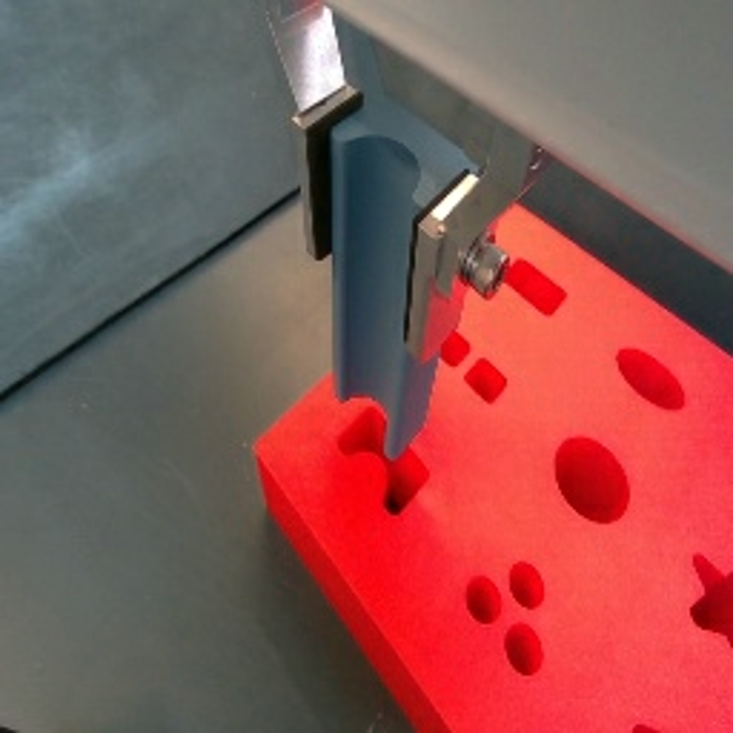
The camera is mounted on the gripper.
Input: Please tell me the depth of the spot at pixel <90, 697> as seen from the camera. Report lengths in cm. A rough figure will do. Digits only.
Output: 21
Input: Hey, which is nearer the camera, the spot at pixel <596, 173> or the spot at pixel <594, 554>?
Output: spot at pixel <596, 173>
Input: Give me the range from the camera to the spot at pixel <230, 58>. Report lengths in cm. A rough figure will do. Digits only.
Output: 37
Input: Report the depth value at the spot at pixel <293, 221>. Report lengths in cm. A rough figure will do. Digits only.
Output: 38
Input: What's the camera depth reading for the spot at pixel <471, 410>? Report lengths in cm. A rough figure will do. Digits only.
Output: 23
